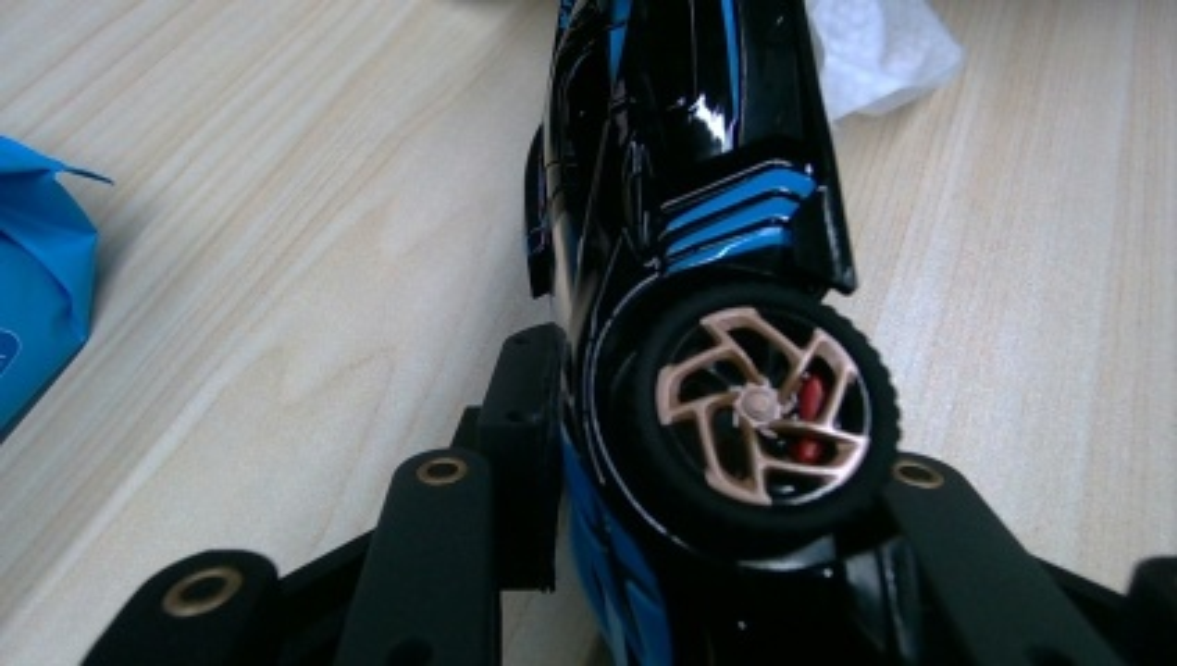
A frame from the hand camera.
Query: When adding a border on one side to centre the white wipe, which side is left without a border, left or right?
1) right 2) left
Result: 2
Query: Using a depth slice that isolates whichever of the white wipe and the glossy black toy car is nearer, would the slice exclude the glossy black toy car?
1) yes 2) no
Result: 2
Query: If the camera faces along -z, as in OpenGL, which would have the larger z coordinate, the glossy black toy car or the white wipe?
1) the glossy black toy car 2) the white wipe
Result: 1
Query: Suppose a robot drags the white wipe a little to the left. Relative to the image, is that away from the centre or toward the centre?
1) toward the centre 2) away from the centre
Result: 1
